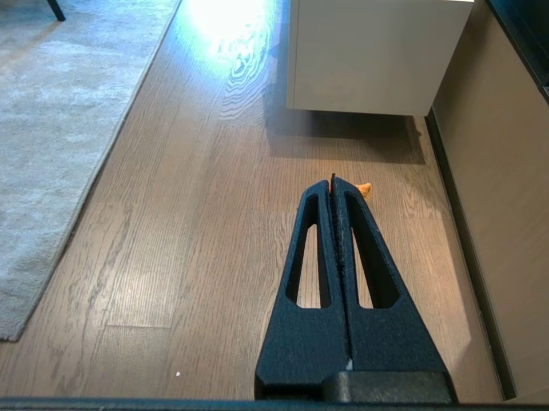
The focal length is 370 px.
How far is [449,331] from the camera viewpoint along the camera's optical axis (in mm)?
726

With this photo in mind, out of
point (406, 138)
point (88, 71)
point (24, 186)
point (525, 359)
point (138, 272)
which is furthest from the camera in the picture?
point (88, 71)

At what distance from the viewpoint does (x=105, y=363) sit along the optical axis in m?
0.698

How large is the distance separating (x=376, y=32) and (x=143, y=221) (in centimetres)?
68.5

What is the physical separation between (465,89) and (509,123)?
0.704ft

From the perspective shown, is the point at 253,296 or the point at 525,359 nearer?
the point at 525,359

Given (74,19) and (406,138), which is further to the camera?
(74,19)

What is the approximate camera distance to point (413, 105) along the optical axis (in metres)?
0.943

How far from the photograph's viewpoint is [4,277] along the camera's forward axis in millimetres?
786

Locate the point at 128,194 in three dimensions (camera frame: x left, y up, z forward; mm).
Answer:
(361, 28, 936)

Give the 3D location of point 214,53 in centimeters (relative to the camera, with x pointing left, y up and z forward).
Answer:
(21.3, 54.3, 132.2)

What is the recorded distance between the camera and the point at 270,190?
3.119 ft

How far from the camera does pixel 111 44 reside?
52.74 inches

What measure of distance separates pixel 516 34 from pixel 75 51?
4.347ft

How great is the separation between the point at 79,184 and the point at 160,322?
43.6cm

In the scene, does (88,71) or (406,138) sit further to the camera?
(88,71)

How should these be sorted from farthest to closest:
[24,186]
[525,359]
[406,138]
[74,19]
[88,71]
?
[74,19]
[88,71]
[406,138]
[24,186]
[525,359]

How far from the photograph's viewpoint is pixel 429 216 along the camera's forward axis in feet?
2.973

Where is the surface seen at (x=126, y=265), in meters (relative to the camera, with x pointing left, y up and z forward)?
(0.323, -0.130, 0.820)

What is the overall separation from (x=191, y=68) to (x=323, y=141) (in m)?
0.548

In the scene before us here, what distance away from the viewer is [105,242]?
0.855 metres

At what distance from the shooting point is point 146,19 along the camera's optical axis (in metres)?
1.448

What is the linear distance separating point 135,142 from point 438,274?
85.7cm
